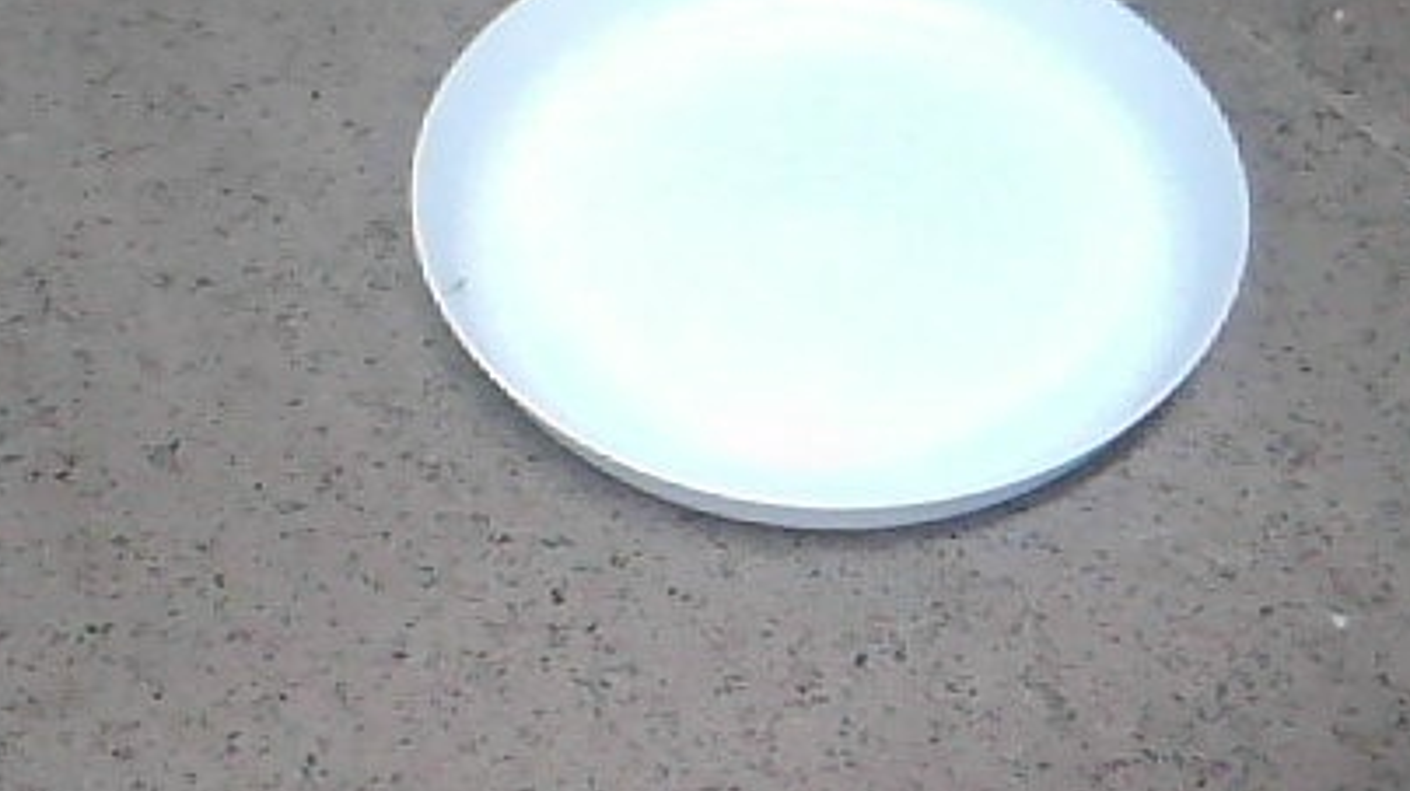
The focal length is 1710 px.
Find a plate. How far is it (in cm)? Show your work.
Location: (834, 218)
Endpoints: (414, 220), (1247, 220)
Span in pixels = 1247 − 414 = 833 px
Actual span ≈ 18.1 cm
Distance = focal length × actual span ÷ span in pixels = 1710 × 18.1 ÷ 833 = 37.2 cm
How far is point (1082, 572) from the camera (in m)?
0.347
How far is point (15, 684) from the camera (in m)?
0.330
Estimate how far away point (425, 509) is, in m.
0.353
